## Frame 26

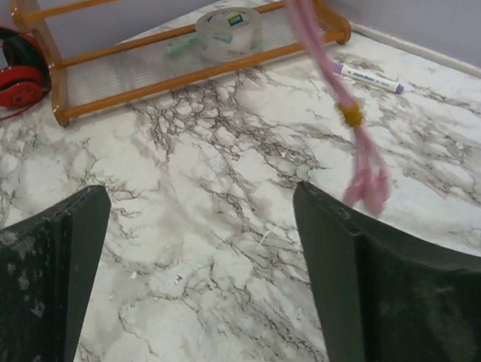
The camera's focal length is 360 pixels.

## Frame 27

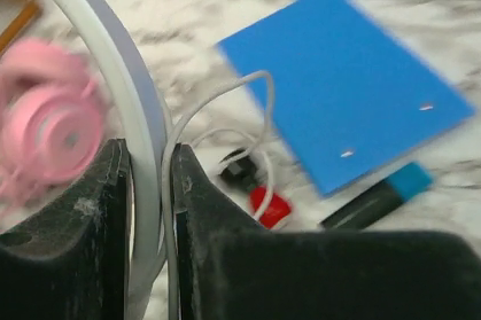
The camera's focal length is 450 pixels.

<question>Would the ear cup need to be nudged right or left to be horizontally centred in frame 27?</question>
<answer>right</answer>
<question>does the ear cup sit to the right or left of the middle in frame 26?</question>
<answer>left</answer>
